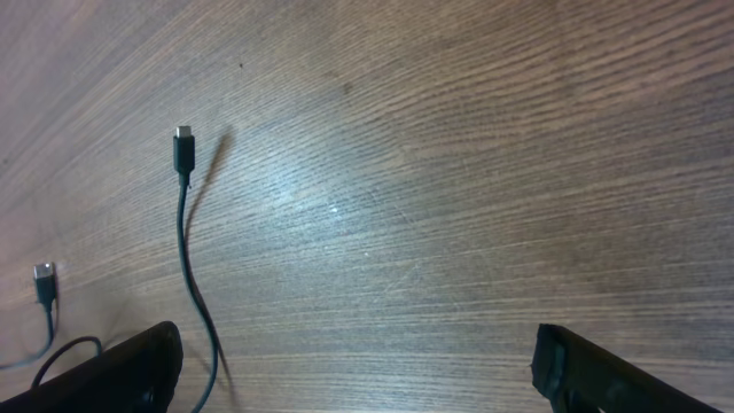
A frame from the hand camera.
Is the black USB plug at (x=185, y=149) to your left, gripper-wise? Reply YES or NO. YES.
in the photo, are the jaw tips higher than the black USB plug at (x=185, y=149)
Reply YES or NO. NO.
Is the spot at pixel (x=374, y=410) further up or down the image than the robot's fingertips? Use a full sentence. The spot at pixel (x=374, y=410) is further down in the image.
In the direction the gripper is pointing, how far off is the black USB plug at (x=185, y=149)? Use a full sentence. In the pointing direction, the distance still to close between the jaws and the black USB plug at (x=185, y=149) is 16.5 cm.
